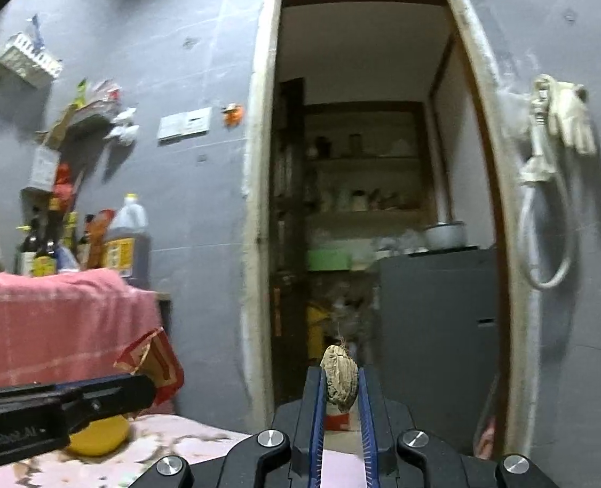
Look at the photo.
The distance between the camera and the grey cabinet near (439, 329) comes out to 104.2 centimetres.
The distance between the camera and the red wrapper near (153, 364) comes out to 15.4 centimetres.
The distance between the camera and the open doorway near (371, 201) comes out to 208.3 centimetres.
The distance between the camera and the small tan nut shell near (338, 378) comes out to 11.2 centimetres.
